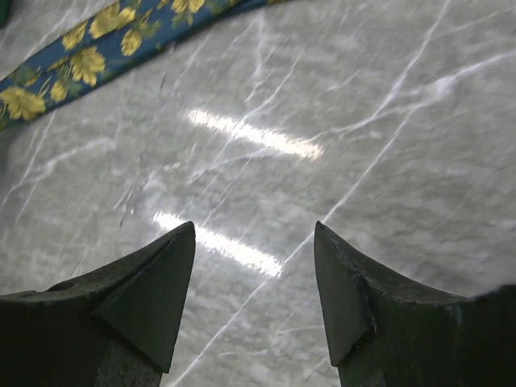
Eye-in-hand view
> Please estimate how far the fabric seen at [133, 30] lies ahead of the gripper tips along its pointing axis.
0.218 metres or so.
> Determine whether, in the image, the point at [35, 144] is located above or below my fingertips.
The point at [35, 144] appears above the fingertips in the image.
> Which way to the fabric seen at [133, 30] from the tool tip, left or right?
From what I can see, left.
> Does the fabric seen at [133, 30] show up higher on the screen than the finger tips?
Yes.
